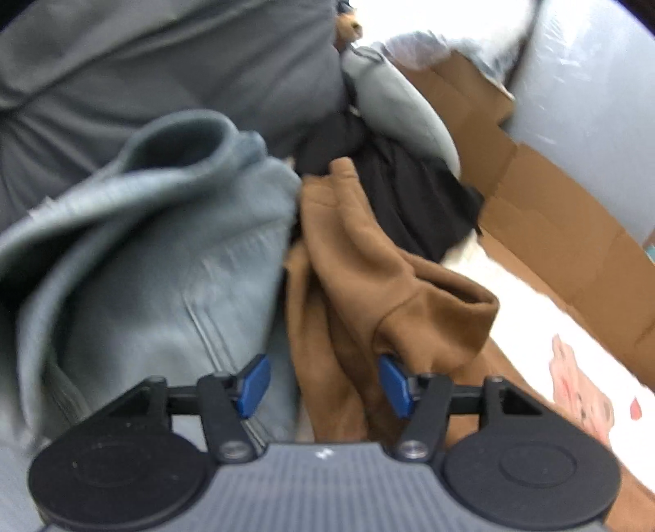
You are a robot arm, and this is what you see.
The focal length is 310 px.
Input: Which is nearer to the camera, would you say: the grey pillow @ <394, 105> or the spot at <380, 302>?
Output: spot at <380, 302>
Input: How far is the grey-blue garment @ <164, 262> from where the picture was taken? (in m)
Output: 0.158
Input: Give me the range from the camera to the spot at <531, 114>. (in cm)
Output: 43.7
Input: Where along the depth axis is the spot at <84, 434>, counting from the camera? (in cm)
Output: 5.1
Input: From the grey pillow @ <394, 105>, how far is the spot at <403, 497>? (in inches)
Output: 16.8
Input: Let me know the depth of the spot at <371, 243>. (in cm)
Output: 16.3
